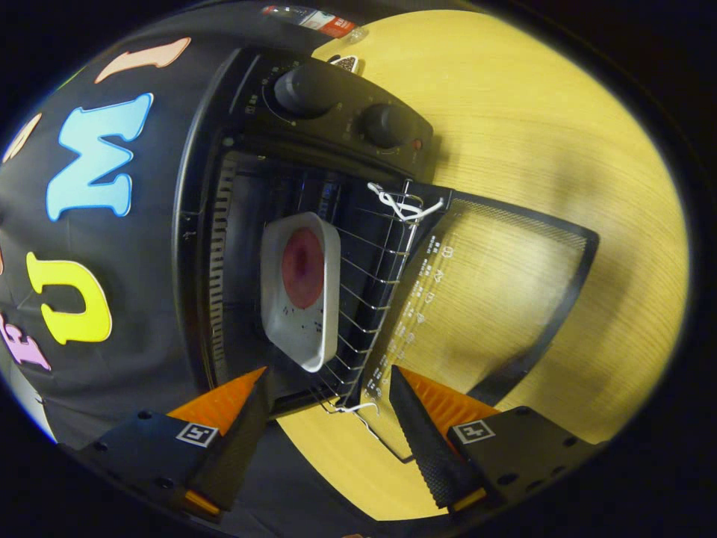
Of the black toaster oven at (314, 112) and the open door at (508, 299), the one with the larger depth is the open door.
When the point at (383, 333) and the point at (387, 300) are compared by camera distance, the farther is the point at (383, 333).
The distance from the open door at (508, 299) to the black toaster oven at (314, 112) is 18.9 centimeters.
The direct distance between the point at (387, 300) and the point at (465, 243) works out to 8.4 centimeters.
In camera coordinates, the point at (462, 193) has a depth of 14.8 centimeters.
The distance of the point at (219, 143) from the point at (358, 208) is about 14.3 centimeters.
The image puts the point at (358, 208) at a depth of 21.4 centimeters.
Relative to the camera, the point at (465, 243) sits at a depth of 18.3 centimeters.
